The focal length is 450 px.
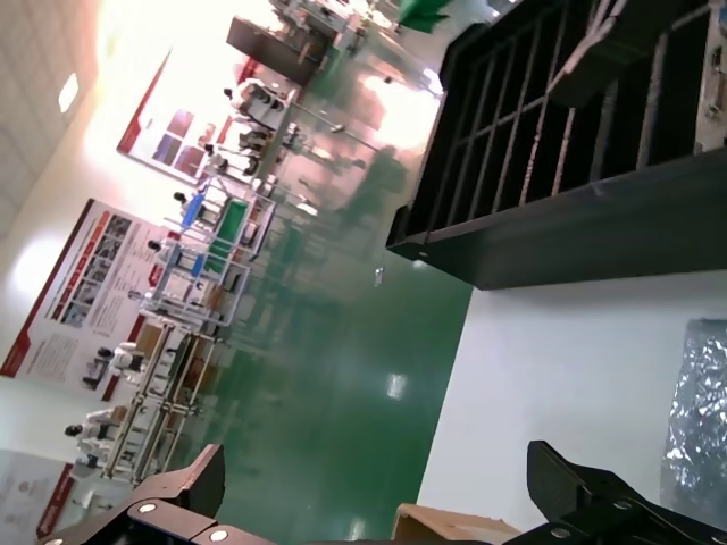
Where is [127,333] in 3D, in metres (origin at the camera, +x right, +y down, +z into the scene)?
(-3.477, 0.941, 6.620)

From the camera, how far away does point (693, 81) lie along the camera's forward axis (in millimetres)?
340

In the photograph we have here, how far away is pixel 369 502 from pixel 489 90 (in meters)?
2.256

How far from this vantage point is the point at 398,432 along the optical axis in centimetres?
232.9

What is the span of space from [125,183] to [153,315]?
2079mm

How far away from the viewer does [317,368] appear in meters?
3.481

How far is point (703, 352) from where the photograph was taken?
0.358m

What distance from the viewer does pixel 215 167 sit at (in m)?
6.460

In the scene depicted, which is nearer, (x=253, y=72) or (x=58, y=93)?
(x=58, y=93)

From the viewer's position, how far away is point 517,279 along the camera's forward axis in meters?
0.542

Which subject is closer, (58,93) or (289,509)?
(289,509)

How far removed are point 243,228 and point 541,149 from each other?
617.9 cm

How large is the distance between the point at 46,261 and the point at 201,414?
309.9cm

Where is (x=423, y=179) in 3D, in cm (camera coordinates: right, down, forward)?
(8.2, -11.8, 58.4)

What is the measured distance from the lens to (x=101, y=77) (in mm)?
6559

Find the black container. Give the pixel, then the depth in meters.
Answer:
(568, 217), 0.354 meters

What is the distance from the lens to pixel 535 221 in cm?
37.9

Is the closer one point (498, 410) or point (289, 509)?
point (498, 410)
